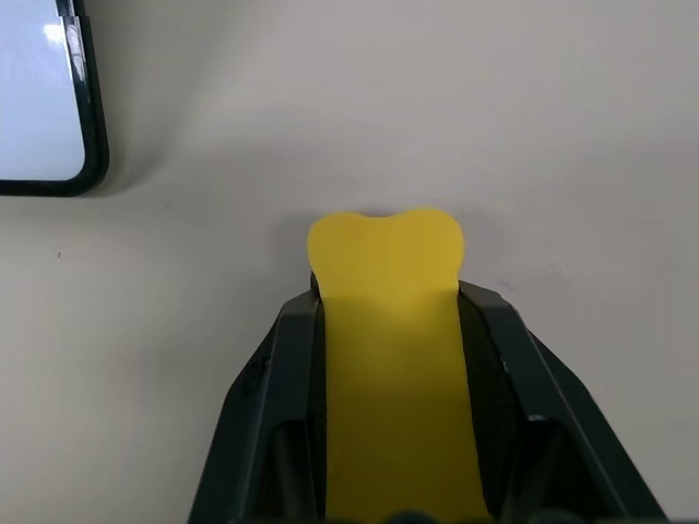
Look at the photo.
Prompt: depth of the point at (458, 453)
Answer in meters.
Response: 0.079

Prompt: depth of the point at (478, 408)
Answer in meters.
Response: 0.077

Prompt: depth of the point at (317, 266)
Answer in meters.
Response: 0.090

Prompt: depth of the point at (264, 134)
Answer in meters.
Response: 0.107

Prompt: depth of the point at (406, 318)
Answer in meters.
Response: 0.087

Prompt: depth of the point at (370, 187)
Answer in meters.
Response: 0.109

